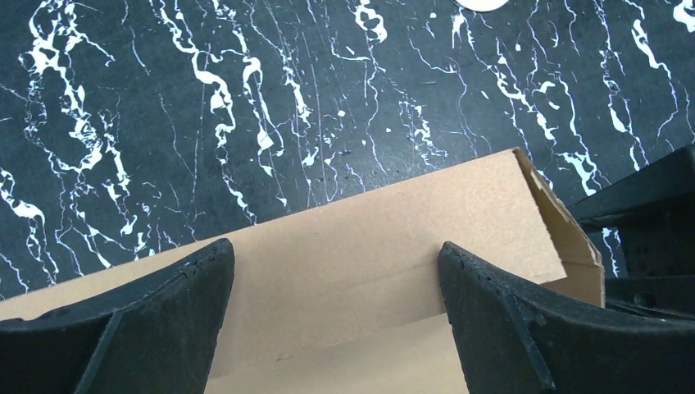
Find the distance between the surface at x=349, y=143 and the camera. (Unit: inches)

The depth is 13.7 inches.

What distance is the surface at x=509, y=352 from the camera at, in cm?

I'd estimate 8.6 centimeters.

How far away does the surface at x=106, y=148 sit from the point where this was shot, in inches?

About 13.7 inches from the camera.

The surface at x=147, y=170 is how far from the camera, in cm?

The surface at x=147, y=170 sits about 34.7 centimeters away.

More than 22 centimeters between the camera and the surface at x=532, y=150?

yes

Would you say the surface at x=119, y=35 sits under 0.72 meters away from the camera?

yes

